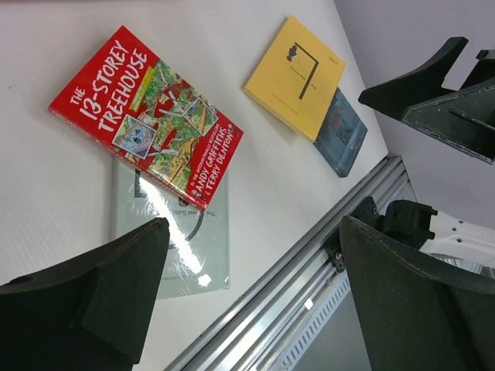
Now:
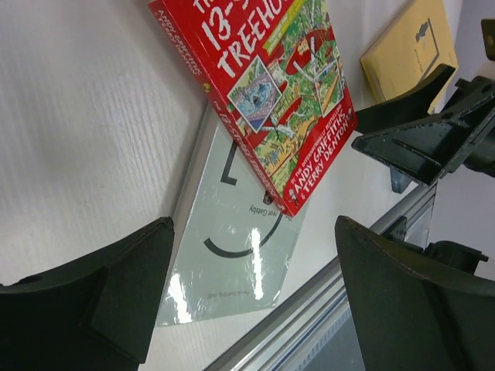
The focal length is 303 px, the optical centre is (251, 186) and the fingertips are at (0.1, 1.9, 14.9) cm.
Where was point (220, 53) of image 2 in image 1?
[98, 121]
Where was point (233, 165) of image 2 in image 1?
[142, 185]
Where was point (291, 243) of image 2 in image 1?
[224, 232]
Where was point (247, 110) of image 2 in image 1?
[131, 146]
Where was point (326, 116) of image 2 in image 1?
[206, 134]
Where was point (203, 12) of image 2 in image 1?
[78, 104]
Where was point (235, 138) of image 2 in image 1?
[134, 167]
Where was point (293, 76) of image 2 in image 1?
[162, 117]
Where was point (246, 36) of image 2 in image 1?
[113, 106]
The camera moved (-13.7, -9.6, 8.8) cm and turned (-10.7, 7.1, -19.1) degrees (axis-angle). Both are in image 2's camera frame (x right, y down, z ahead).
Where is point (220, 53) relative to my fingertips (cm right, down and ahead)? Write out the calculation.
Same point in image 1: (98, 121)
Lens distortion: small
Without the rotation = (98, 121) rotated by (10.7, -7.1, 19.1) degrees = (79, -10)
Disparity in x = 79 - 220 = -141 px
Pixels from centre = 79 - 251 = -172 px
Depth = (focal length * move right - pixels from centre * move ahead) / disparity = (303 * (-13.7) - (-172) * 8.8) / (-141) = (-4151.1 - (-1513.6)) / (-141) = -2637.5 / (-141) = 18.7 cm
Right of the camera = (x - centre x) * depth / focal length = (220 - 251) * 18.7 / 303 = -1.9 cm
Down from the camera = (y - centre y) * depth / focal length = (53 - 186) * 18.7 / 303 = -8.2 cm
From the fingertips = (right, down, depth) - fingertips = (-1.9, -8.2, 18.7) - (0.1, 1.9, 14.9) = (-2.0, -10.1, 3.8) cm
Between the fingers? no
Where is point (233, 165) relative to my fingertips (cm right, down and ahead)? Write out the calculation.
Same point in image 1: (142, 185)
Lens distortion: small
Without the rotation = (142, 185) rotated by (10.7, -7.1, 19.1) degrees = (111, 81)
Disparity in x = 111 - 233 = -122 px
Pixels from centre = 111 - 251 = -140 px
Depth = (focal length * move right - pixels from centre * move ahead) / disparity = (303 * (-13.7) - (-140) * 8.8) / (-122) = (-4151.1 - (-1232)) / (-122) = -2919.1 / (-122) = 23.9 cm
Right of the camera = (x - centre x) * depth / focal length = (233 - 251) * 23.9 / 303 = -1.4 cm
Down from the camera = (y - centre y) * depth / focal length = (165 - 186) * 23.9 / 303 = -1.7 cm
From the fingertips = (right, down, depth) - fingertips = (-1.4, -1.7, 23.9) - (0.1, 1.9, 14.9) = (-1.5, -3.6, 9.0) cm
Between the fingers? no
